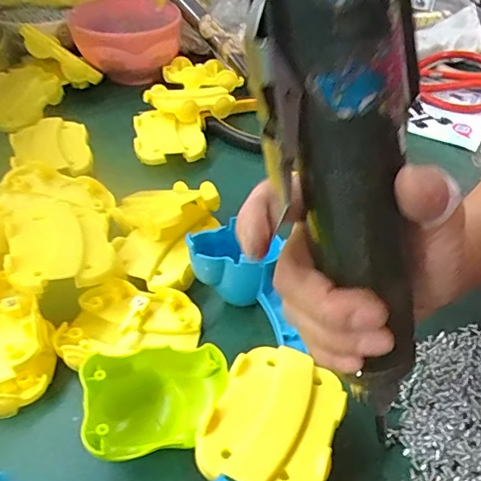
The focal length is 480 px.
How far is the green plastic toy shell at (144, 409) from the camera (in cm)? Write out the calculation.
Edges: (78, 376), (227, 376)
True size: about 8.4 cm
Size in pixels = 227 - 78 = 149 px
Depth = focal length * true size / size in pixels = 480 * 8.4 / 149 = 27.1 cm
